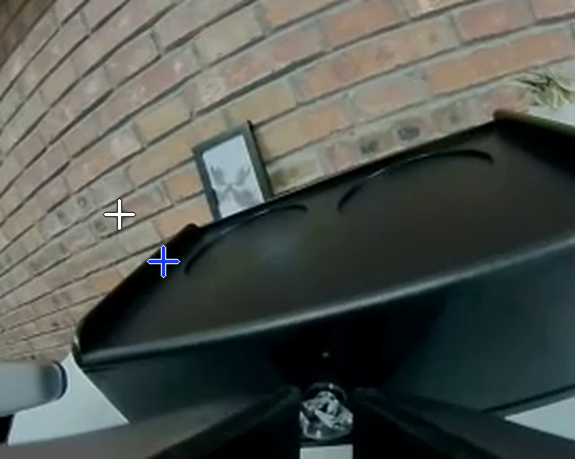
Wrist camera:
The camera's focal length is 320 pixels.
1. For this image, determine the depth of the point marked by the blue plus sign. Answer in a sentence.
Looking through the camera, the point marked by the blue plus sign is about 19.8 centimetres away.
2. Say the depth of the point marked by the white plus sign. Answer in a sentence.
The distance between the camera and the point marked by the white plus sign comes out to 63.0 centimetres.
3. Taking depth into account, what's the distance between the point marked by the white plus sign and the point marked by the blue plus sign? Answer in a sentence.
The 3D distance between the point marked by the white plus sign and the point marked by the blue plus sign comes to 51.0 centimetres.
